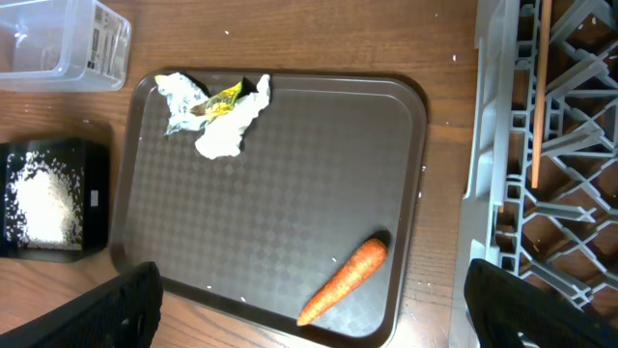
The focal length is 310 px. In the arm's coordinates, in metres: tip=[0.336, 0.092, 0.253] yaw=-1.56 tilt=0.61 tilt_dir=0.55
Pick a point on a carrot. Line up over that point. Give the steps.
Carrot: pixel (365, 261)
Where the gripper would land: (387, 225)
Offset right in the image ≈ -0.019 m
Offset up in the image ≈ -0.035 m
Image right, in the arm's axes = (cos(yaw), sin(yaw)) = (cos(-1.56), sin(-1.56)) = (0.011, -1.000)
Image up, in the arm's axes = (-sin(yaw), cos(yaw)) = (1.000, 0.011)
Move = offset right · image right + offset up · image up = -0.019 · (0.011, -1.000) + (-0.035) · (1.000, 0.011) = (-0.035, 0.019) m
New position = tip + move = (0.336, 0.092) + (-0.035, 0.019) = (0.301, 0.111) m
Length of the move = √((-0.035)² + 0.019²) = 0.040 m
Lined up before the move (within 0.02 m)? 0.040 ≥ 0.02, so no
